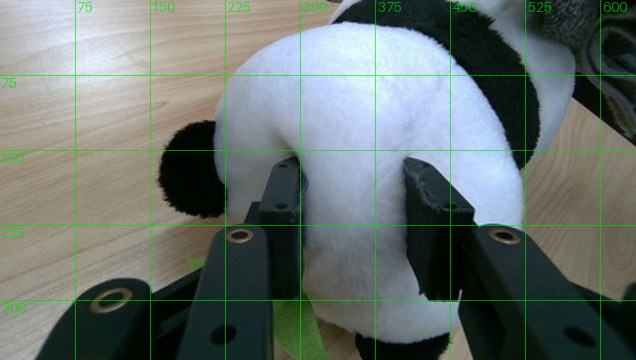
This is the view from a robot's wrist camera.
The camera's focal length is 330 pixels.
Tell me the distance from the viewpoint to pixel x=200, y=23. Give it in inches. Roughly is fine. about 10 inches
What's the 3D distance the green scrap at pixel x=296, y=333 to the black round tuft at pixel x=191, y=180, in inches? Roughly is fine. about 3 inches
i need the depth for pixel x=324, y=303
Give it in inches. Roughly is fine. about 5 inches
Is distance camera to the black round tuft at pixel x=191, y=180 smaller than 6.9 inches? yes
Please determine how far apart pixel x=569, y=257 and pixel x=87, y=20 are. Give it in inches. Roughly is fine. about 15 inches
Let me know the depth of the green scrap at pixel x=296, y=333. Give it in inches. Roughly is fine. about 5 inches
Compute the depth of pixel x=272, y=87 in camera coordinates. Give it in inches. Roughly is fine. about 5 inches
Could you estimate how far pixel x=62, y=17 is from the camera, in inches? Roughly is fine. about 8 inches
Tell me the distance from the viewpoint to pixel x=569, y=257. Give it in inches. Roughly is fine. about 10 inches
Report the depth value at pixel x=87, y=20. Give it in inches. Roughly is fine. about 8 inches
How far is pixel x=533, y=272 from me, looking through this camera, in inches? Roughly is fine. about 2 inches
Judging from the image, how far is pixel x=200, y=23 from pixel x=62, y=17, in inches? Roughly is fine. about 3 inches
